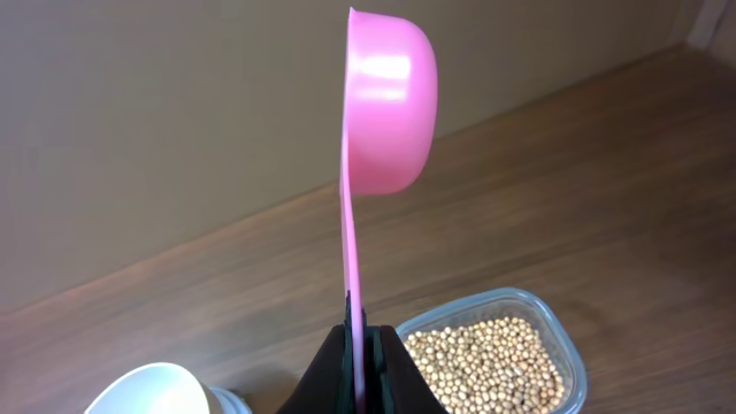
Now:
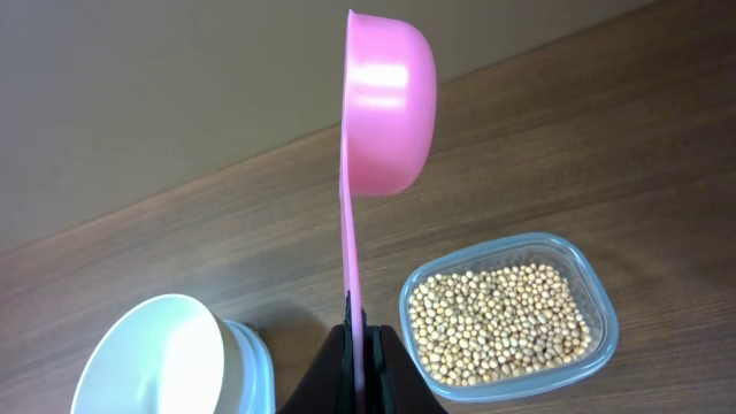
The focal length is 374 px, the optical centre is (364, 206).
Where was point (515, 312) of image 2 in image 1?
[493, 365]
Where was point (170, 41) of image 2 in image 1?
[165, 121]
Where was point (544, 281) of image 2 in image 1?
[518, 333]
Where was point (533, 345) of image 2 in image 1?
[511, 398]
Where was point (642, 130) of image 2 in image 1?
[594, 188]
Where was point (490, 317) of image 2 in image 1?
[469, 372]
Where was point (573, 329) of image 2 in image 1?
[547, 380]
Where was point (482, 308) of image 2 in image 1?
[461, 363]
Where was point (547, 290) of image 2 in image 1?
[521, 342]
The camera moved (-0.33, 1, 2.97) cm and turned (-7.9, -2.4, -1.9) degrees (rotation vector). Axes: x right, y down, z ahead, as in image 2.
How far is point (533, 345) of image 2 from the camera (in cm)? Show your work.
Match in image 1: (511, 398)
Lens distortion: small
With the camera's turn undone = (511, 398) rotated by (7.9, 2.4, 1.9) degrees = (515, 344)
Shift in x = 515 - 533 = -18 px
Pixels from centre = 515 - 364 = 151 px
Depth = (focal length * move right - pixels from centre * move ahead) / shift = (374 * (-0.33) - 151 * 2.97) / (-18) = (-123.42 - 448.47) / (-18) = -571.89 / (-18) = 31.8 cm
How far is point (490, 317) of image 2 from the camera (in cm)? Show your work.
Match in image 1: (469, 372)
Lens distortion: small
With the camera's turn undone = (469, 372) rotated by (7.9, 2.4, 1.9) degrees = (476, 319)
Shift in x = 476 - 490 = -14 px
Pixels from centre = 476 - 364 = 112 px
Depth = (focal length * move right - pixels from centre * move ahead) / shift = (374 * (-0.33) - 112 * 2.97) / (-14) = (-123.42 - 332.64) / (-14) = -456.06 / (-14) = 32.6 cm
